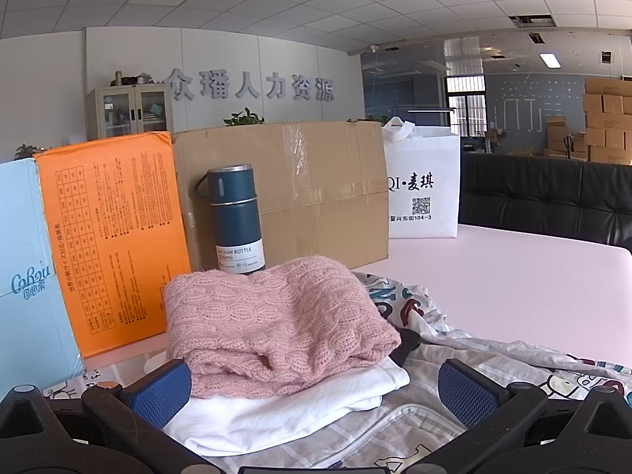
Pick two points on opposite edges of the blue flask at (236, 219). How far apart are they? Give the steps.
True span ~ 6.5 cm
Endpoints: (212, 223), (259, 217)
Span in the image = sqrt((259 - 212)**2 + (223 - 217)**2) = 47 px
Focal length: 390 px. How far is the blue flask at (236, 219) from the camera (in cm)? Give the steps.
Distance = focal length * true span / span in the image = 390 * 6.5 / 47 = 53.9 cm
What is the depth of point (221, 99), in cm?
430.1
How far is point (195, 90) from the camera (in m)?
4.040
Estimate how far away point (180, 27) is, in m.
3.669
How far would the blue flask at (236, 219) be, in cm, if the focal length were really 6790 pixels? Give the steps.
Distance = focal length * true span / span in the image = 6790 * 6.5 / 47 = 939.0 cm
